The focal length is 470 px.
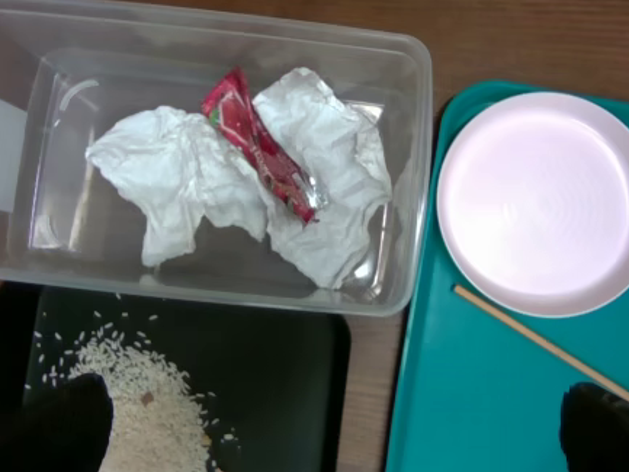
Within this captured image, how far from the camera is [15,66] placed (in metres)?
0.363

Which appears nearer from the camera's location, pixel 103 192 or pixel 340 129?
pixel 340 129

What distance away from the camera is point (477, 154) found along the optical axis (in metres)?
0.401

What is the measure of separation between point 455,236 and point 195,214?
0.216 m

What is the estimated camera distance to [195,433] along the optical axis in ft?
1.282

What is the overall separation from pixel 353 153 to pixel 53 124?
255 mm

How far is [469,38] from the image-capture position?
0.414 meters

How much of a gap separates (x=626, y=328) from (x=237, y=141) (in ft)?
1.184

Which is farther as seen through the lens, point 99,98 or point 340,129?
point 99,98

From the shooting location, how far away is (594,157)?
0.399 metres

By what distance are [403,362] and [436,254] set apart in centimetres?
9.4

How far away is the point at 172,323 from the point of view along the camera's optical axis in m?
0.399

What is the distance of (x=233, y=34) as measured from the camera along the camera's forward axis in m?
0.322

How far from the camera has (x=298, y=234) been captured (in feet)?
1.258

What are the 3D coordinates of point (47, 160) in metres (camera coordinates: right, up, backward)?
(-0.225, 0.064, -0.407)

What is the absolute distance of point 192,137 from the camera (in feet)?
1.256

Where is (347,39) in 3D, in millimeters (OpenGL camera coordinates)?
(23, 132, -315)

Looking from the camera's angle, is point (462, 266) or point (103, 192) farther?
point (103, 192)

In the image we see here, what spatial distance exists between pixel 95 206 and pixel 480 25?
0.373 metres

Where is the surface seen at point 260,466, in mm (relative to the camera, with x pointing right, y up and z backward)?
(-44, -189, -389)

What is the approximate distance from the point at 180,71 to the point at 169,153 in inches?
2.75
